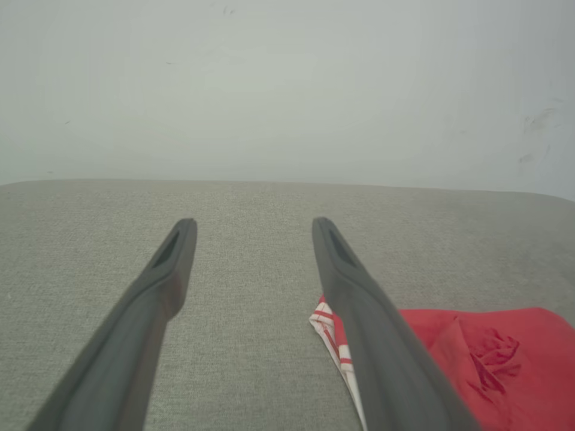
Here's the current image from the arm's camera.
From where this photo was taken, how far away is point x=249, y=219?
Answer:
14.9 in
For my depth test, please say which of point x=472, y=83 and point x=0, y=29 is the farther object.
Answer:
point x=472, y=83
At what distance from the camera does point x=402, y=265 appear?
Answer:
13.1 in
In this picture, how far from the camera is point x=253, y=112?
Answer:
23.0 in
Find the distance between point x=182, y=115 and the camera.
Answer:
22.2 in
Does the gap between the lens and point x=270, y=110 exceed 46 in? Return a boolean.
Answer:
false
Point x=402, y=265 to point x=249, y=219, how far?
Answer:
7.4 in
